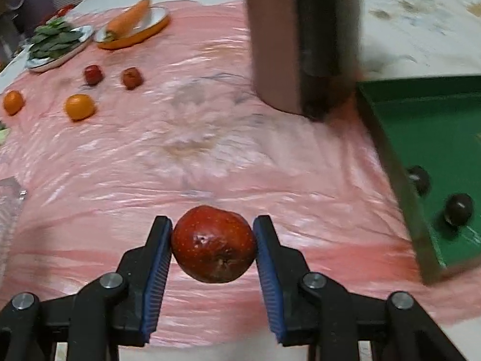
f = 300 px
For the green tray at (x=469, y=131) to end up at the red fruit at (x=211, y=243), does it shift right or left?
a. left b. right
a
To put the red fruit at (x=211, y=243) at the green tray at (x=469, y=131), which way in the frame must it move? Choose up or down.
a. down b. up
b
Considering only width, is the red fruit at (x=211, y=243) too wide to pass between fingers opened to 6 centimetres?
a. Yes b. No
b
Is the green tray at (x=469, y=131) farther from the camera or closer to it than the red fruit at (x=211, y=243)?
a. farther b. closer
a
